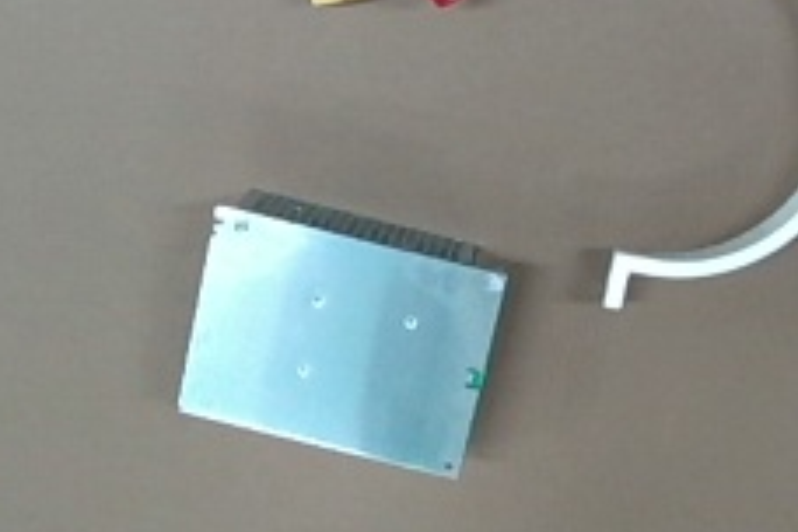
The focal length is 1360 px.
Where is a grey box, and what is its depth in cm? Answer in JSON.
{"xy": [344, 330], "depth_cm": 59.6}
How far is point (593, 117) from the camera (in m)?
0.612
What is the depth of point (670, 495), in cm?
63.9
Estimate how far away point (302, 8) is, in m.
0.612
